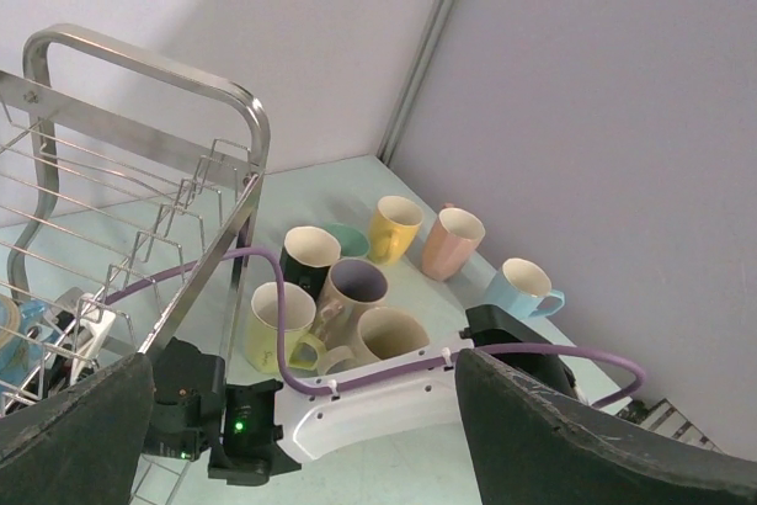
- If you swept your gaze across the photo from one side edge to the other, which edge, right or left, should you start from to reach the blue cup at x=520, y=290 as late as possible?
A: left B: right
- A
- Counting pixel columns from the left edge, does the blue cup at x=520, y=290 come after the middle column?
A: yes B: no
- A
